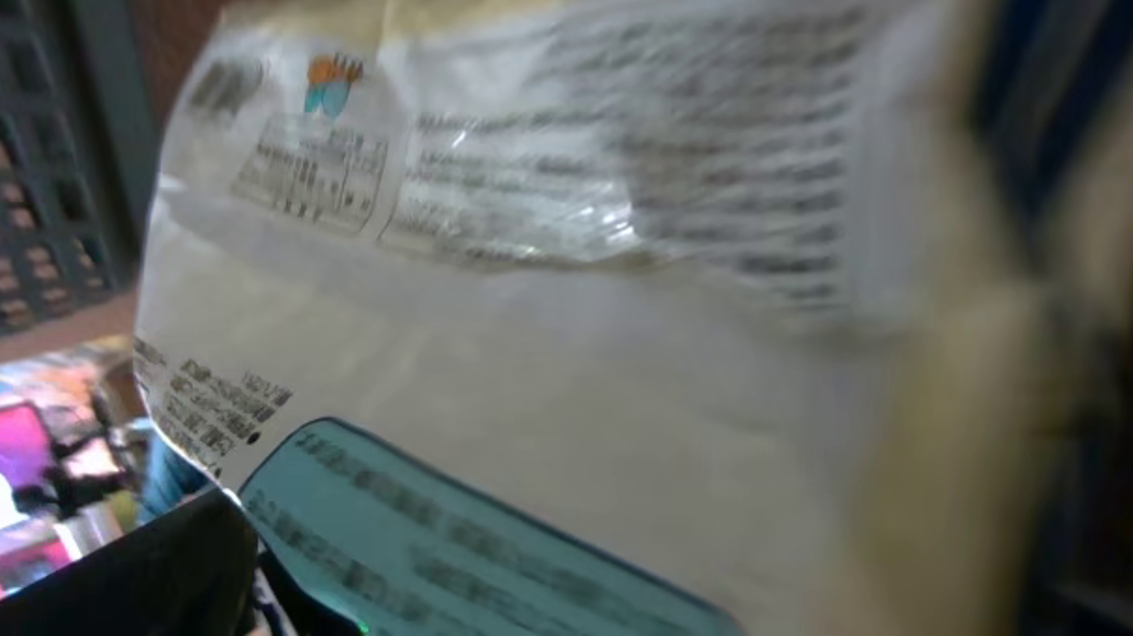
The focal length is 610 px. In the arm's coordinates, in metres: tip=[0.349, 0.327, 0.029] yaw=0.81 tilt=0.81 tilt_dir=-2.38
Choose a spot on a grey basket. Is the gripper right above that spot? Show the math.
Grey basket: at (47, 208)
Going straight down, the gripper lands at: (673, 434)
Offset right in the picture ≈ -0.387 m
Offset up in the picture ≈ -0.019 m, ignoring height (the point only appears above the landing spot because of the viewpoint)
Picture right, in the arm's axes = (cos(yaw), sin(yaw)) = (cos(0.81), sin(0.81)) = (0.689, 0.724)
Picture up, in the arm's axes = (-sin(yaw), cos(yaw)) = (-0.724, 0.689)
Move = offset right × picture right + offset up × picture up = -0.387 × (0.689, 0.724) + (-0.019) × (-0.724, 0.689) = (-0.253, -0.293) m
Goal = tip + move = (0.349, 0.327) + (-0.253, -0.293) = (0.096, 0.034) m
Distance to move = √((-0.253)² + (-0.293)²) = 0.387 m
Lined up (within 0.02 m)? 0.387 ≥ 0.02, so no
